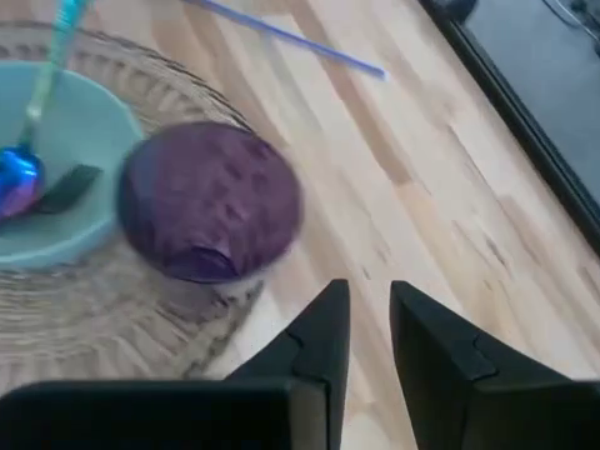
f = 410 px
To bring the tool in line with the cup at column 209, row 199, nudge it left.
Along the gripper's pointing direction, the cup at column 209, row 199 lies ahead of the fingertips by 9.9 cm.
